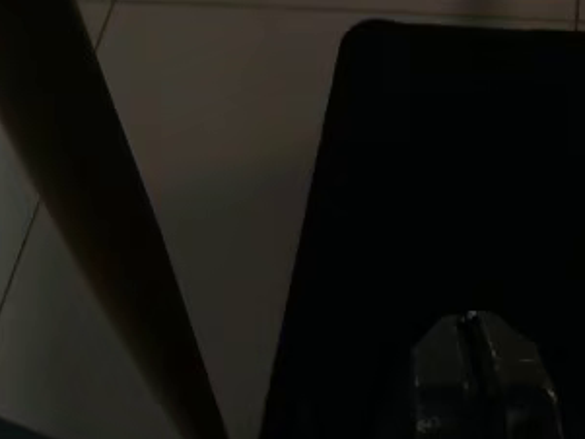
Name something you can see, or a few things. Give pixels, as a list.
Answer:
- table leg [41, 113]

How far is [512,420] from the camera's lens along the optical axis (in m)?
0.078

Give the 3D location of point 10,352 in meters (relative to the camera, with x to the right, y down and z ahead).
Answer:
(-0.278, 0.134, 0.841)

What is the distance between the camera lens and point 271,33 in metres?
0.919

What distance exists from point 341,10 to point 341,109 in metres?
0.141

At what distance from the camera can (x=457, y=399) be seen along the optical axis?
8.1 cm

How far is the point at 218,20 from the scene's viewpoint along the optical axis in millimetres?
942

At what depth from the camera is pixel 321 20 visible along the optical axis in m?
0.914

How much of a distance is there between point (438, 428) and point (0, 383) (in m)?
0.817

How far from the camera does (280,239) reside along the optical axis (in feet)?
2.605

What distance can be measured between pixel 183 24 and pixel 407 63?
27.2 cm

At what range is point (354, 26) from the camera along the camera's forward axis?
88.1 cm

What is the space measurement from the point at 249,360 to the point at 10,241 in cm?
32.9

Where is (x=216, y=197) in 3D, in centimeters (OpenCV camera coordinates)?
(-7.5, -2.2, 83.0)

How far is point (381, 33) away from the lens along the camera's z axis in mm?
866
